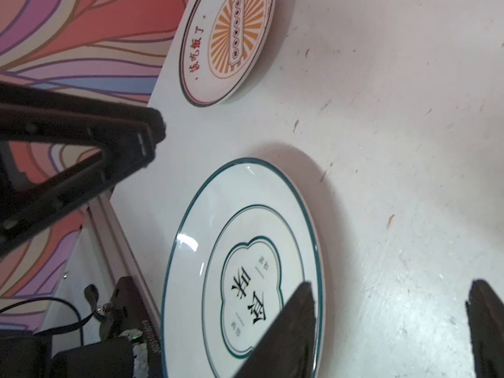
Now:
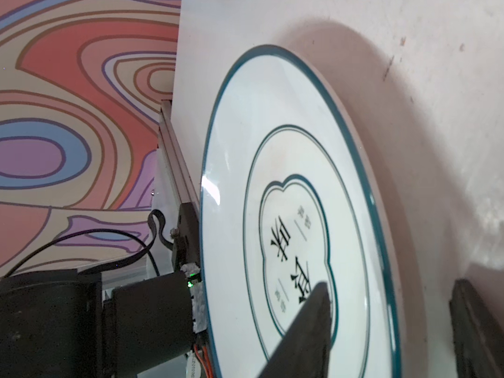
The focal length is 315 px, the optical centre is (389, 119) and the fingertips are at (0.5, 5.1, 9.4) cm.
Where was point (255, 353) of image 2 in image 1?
out of view
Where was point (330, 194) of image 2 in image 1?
[285, 246]
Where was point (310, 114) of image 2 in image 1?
[274, 197]
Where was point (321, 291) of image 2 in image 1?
[304, 289]
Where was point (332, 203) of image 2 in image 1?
[286, 252]
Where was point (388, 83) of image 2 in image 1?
[322, 184]
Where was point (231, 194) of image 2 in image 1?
[197, 256]
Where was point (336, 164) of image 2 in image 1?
[291, 227]
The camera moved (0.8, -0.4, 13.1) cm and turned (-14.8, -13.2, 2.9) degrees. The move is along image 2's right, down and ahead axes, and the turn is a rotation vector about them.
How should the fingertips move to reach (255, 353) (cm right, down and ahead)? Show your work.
Match in image 1: out of view, so can't triangulate
Depth ≈ 19.4 cm
Right of the camera ≈ -8.2 cm
Down from the camera ≈ 13.4 cm
Offset = (right, down, depth) - fingertips = (-8.2, 13.4, 19.4) - (0.5, 5.1, 9.4) = (-8.7, 8.3, 10.0) cm
Between the fingers? no
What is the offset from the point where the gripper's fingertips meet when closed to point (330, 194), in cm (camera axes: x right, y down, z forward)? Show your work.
Match in image 1: (285, 246)
Lens distortion: small
With the camera's turn undone = (285, 246) rotated by (14.8, 13.2, -2.9) degrees = (369, 158)
Parallax in x = 369 - 330 = 39 px
Pixels from centre = 369 - 389 = -20 px
Depth = (focal length × move right - pixels from centre × move ahead) / parallax = (315 × 0.8 - (-20) × 13.1) / 39 = (252 - (-262)) / 39 = 514 / 39 = 13.2 cm
Right of the camera ≈ -2.5 cm
Down from the camera ≈ 2.9 cm
Offset = (right, down, depth) - fingertips = (-2.5, 2.9, 13.2) - (0.5, 5.1, 9.4) = (-3.0, -2.2, 3.8) cm
Between the fingers? no
